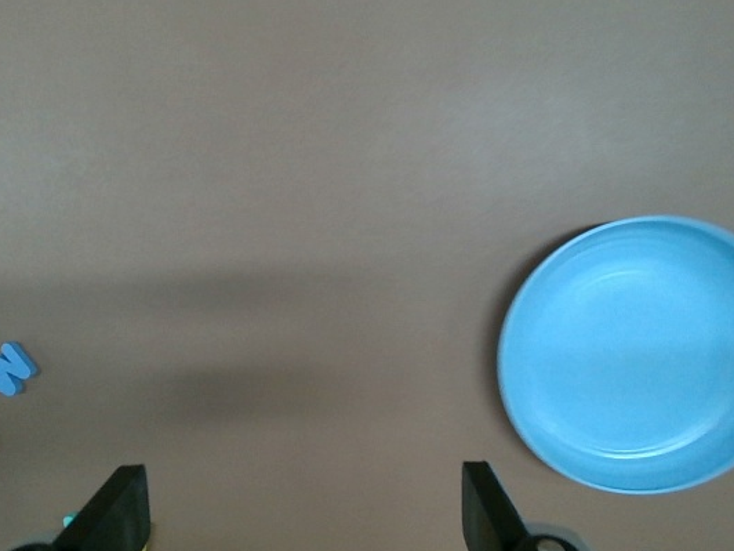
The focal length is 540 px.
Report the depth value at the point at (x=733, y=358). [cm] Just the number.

38.9

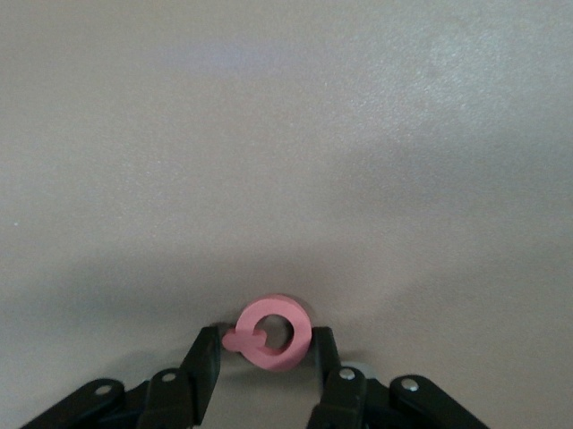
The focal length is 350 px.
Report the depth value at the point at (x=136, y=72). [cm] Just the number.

15.1

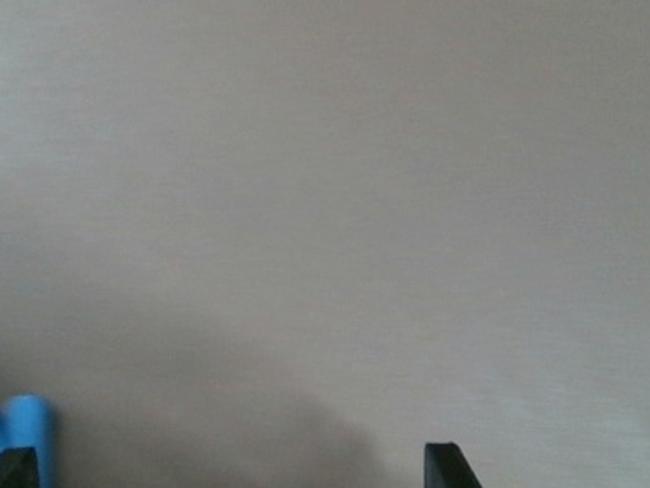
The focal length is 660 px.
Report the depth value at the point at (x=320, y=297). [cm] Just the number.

19.9

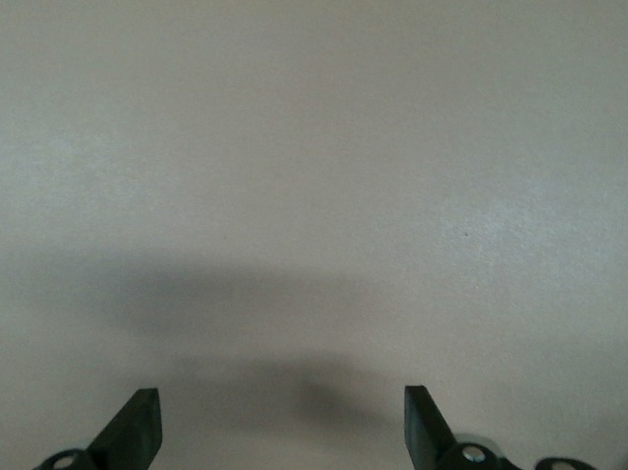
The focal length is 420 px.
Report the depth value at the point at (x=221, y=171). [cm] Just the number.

23.0

